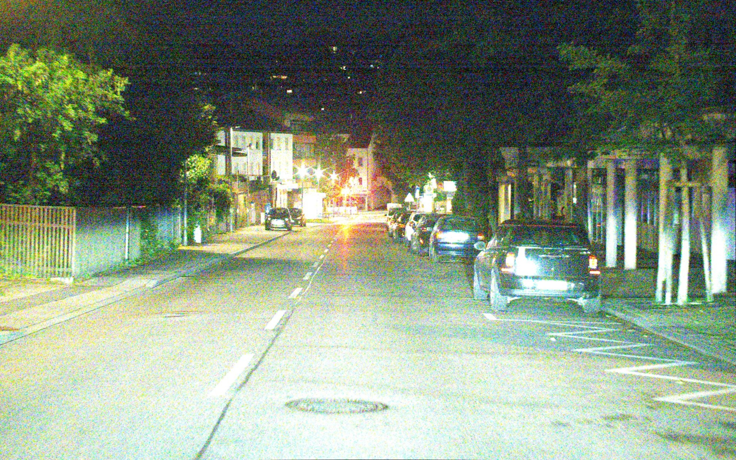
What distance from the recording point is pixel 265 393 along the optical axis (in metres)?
10.8

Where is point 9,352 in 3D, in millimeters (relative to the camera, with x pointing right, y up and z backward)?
(-3935, -1397, -14513)

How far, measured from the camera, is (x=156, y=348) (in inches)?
577

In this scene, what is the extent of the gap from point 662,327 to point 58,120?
42.1ft

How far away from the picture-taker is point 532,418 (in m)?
9.79

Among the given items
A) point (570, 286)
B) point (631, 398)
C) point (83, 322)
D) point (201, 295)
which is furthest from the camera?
point (201, 295)

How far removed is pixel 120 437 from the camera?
28.5ft

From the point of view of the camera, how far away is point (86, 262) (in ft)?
85.9

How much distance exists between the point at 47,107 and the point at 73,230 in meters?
2.45

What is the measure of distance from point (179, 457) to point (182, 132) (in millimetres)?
30412

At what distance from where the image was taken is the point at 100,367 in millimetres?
12814

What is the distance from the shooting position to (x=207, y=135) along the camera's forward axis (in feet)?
128

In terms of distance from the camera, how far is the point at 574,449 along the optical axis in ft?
28.2

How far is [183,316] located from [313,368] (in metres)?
6.78

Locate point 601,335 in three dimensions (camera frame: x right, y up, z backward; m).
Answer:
(3.07, -1.42, -17.11)

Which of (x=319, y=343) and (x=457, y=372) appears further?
(x=319, y=343)

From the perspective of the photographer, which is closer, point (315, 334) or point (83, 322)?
point (315, 334)

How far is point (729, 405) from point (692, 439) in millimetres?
1896

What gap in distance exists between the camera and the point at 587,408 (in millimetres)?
10333

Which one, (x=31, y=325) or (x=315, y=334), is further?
(x=31, y=325)

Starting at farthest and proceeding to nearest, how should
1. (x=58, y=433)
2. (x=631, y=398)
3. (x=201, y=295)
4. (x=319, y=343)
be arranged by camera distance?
1. (x=201, y=295)
2. (x=319, y=343)
3. (x=631, y=398)
4. (x=58, y=433)

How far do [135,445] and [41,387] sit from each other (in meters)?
3.28

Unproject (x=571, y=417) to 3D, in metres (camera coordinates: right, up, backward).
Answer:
(1.54, -1.42, -9.80)
